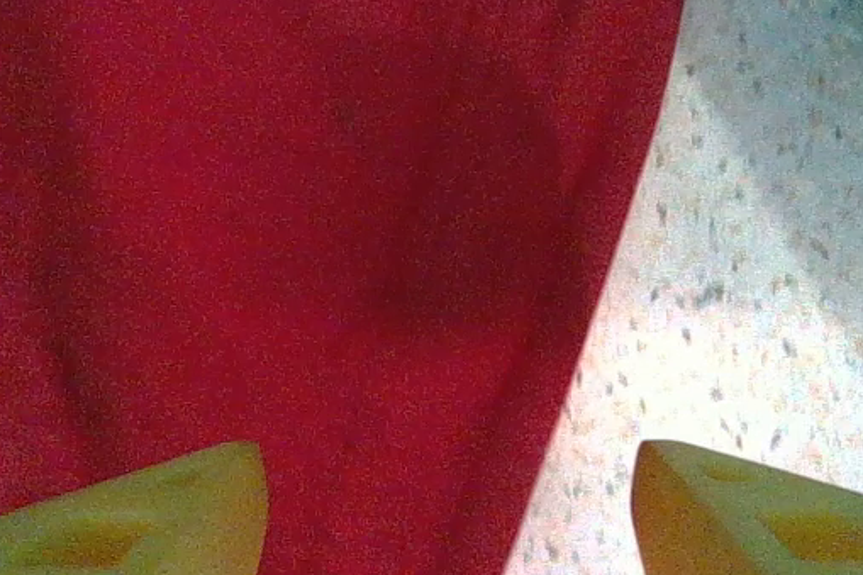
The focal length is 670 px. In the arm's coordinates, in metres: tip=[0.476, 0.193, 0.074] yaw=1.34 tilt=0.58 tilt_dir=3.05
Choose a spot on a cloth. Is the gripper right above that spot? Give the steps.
Cloth: at (275, 106)
Where the gripper would land: (469, 418)
Error right in the image ≈ -0.042 m
Error up in the image ≈ 0.069 m
Image right, in the arm's axes = (cos(yaw), sin(yaw)) = (cos(1.34), sin(1.34)) = (0.229, 0.973)
Image up, in the arm's axes = (-sin(yaw), cos(yaw)) = (-0.973, 0.229)
Move = error right × image right + error up × image up = -0.042 × (0.229, 0.973) + 0.069 × (-0.973, 0.229) = (-0.077, -0.025) m
Target = tip + move = (0.476, 0.193) + (-0.077, -0.025) = (0.399, 0.168) m
Length of the move = √((-0.077)² + (-0.025)²) = 0.081 m
Lined up (within 0.02 m)? 0.081 ≥ 0.02, so no
